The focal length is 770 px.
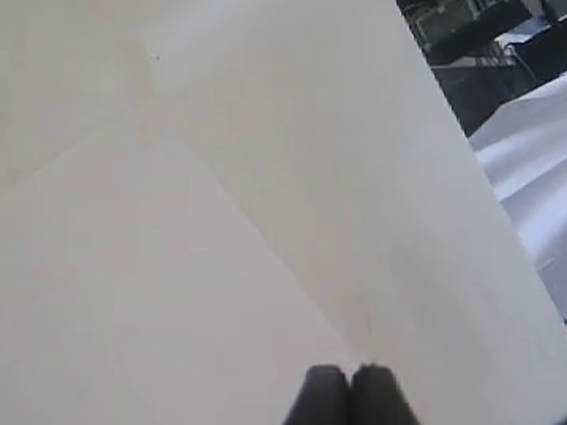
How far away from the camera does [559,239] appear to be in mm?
2031

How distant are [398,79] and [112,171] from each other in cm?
35.9

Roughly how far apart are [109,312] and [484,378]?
0.298 m

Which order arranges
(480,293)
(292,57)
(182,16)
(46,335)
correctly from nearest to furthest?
(46,335)
(182,16)
(292,57)
(480,293)

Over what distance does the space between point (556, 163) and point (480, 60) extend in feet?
4.042

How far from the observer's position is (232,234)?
0.373m

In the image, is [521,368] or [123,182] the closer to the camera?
[123,182]

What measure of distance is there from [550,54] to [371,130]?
3175 millimetres

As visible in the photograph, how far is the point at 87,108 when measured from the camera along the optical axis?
0.338 meters

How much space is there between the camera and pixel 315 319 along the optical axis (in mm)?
393

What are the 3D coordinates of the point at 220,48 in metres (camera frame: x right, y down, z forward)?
(-0.035, -0.092, 0.441)

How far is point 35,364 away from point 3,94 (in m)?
0.108

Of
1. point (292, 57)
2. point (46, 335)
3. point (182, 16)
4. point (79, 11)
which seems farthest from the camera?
point (292, 57)

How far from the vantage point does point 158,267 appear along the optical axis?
326mm

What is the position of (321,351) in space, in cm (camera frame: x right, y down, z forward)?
(1.9, 6.9, 38.4)

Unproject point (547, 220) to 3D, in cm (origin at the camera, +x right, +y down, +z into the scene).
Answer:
(71.1, 2.1, 205.4)

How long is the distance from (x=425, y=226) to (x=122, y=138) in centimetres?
26.8

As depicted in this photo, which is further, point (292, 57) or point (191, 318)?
point (292, 57)

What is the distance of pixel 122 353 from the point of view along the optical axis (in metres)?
0.291

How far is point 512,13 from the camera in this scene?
239.2 centimetres

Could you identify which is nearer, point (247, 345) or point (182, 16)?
point (247, 345)

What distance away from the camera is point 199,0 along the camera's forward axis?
0.448 meters

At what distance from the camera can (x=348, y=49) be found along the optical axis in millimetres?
578
